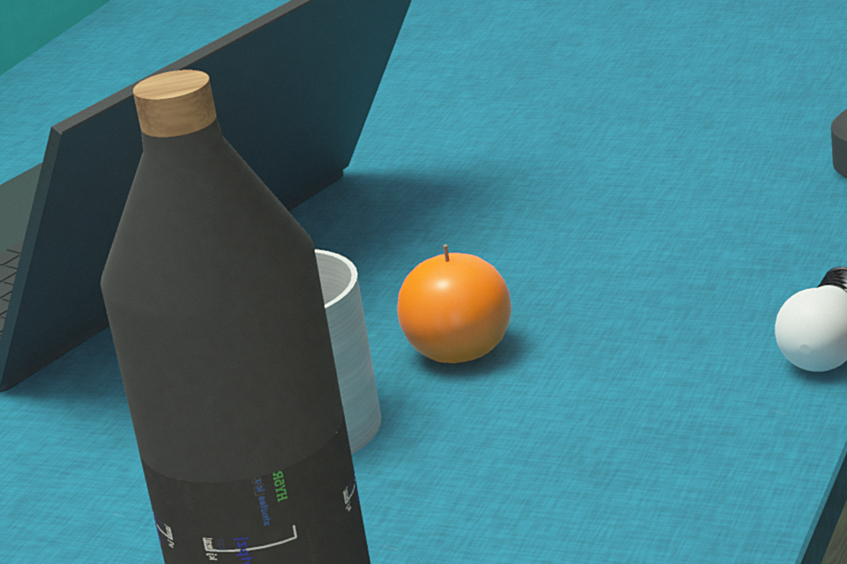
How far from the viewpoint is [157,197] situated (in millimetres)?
805

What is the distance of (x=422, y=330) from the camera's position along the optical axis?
3.924 feet

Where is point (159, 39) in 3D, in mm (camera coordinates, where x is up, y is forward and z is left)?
(217, 1843, 236)

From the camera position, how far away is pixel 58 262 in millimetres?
1217

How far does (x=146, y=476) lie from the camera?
86.3 cm

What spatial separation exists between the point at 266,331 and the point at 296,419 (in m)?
0.043

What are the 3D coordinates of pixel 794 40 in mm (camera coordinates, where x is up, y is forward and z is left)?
(191, 1625, -292)

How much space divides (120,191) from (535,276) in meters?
0.271

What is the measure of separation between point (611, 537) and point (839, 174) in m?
0.445

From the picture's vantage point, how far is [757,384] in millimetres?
1154

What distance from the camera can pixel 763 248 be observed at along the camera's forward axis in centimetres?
130.4

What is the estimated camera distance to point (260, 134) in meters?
1.335

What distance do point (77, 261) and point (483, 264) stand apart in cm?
24.4

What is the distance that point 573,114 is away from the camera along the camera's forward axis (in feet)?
5.085

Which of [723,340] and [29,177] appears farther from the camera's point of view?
[29,177]

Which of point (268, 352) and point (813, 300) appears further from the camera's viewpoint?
point (813, 300)

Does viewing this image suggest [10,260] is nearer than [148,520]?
No

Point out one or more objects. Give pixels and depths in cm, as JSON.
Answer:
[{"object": "laptop", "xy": [266, 109], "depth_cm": 131.7}]
